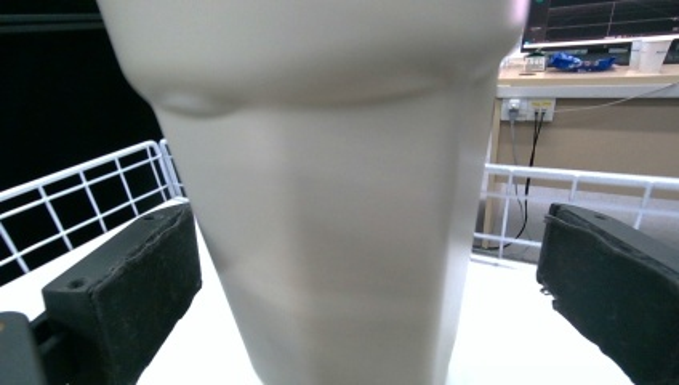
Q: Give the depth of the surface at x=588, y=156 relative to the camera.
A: 4.1 ft
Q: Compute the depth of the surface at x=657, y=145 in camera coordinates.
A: 3.8 ft
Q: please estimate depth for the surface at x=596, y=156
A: 4.1 ft
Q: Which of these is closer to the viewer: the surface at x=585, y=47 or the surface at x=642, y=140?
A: the surface at x=642, y=140
